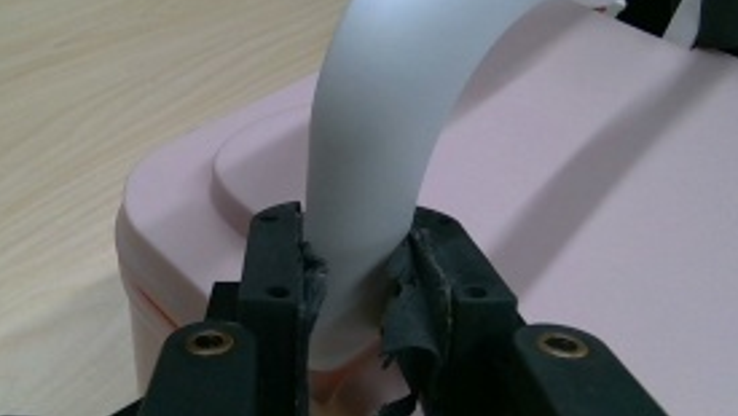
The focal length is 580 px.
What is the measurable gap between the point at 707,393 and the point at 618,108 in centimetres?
10.9

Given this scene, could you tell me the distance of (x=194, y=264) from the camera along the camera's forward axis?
131 mm

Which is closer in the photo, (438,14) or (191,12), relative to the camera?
(438,14)

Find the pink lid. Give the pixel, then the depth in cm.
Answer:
(642, 213), 17.3 cm

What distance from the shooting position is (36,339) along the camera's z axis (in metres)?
0.25

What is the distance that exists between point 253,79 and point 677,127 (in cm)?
28.6

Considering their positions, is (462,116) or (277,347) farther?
(462,116)

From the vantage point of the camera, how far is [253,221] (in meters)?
0.10

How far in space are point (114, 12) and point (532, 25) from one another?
32.3 centimetres

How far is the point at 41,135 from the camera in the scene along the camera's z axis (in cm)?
32.4

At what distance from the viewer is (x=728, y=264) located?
16.1 cm

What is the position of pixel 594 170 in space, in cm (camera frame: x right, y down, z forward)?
(6.6, -1.1, 18.1)

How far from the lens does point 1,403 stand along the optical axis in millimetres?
227

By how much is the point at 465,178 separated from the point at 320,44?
1.065 feet

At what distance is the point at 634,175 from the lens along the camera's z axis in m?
0.18

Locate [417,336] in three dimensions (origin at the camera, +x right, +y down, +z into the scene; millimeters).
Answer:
(7, 18, 84)

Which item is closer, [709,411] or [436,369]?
[436,369]

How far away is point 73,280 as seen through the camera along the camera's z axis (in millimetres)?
273
